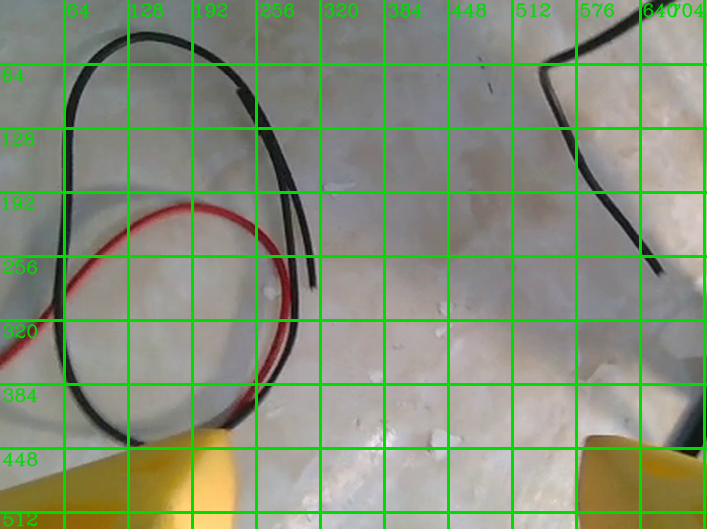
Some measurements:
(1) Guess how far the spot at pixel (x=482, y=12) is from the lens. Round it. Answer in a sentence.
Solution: The spot at pixel (x=482, y=12) lies at roughly 34 centimeters from the camera.
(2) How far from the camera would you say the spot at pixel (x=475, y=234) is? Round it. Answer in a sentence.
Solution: The picture puts the spot at pixel (x=475, y=234) at a depth of 31 centimeters.
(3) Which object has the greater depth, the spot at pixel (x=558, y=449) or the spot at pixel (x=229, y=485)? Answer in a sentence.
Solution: Of the spot at pixel (x=558, y=449) and the spot at pixel (x=229, y=485), the camera is farther from the spot at pixel (x=558, y=449).
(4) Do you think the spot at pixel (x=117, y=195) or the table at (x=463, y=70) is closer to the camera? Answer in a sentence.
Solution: Looking at the spot at pixel (x=117, y=195) and the table at (x=463, y=70), what sits nearer the lens is the spot at pixel (x=117, y=195).
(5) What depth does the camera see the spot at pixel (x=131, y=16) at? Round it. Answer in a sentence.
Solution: In this image, the depth of the spot at pixel (x=131, y=16) is roughly 24 centimeters.
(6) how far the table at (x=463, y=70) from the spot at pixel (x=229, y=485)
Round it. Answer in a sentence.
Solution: Measured in 3D, the distance from the table at (x=463, y=70) to the spot at pixel (x=229, y=485) is 27 centimeters.
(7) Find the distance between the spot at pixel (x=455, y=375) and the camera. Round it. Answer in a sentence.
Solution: By my estimate, the spot at pixel (x=455, y=375) is 29 centimeters from the camera.
